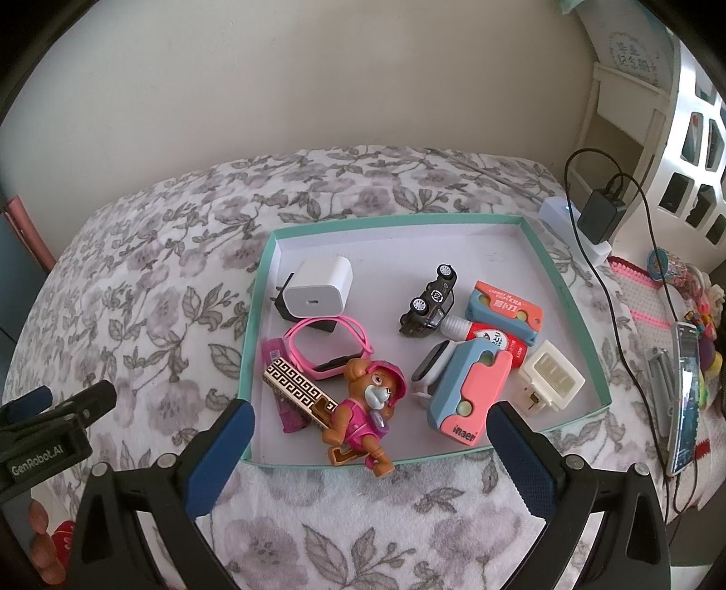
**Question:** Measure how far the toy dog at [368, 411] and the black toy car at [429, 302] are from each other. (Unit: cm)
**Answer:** 10 centimeters

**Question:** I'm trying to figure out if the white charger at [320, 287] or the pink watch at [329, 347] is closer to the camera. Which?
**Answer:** the white charger

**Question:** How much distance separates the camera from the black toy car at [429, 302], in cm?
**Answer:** 21 centimeters

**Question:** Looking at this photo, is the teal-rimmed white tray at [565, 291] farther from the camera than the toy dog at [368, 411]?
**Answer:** yes

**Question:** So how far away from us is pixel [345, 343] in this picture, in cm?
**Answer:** 23 centimeters

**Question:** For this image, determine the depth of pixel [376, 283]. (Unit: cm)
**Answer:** 27 centimeters

